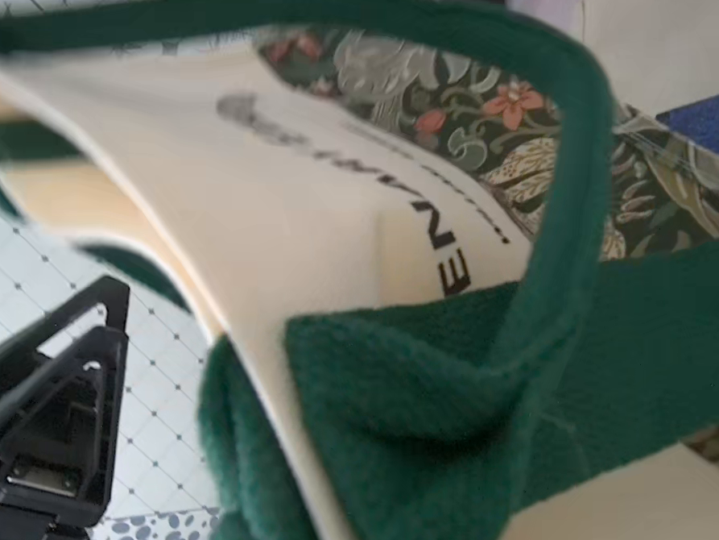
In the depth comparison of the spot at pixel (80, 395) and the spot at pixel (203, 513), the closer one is the spot at pixel (80, 395).
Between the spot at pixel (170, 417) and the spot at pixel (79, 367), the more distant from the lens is the spot at pixel (170, 417).
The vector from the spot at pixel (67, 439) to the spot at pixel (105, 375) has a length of 1.3 inches.
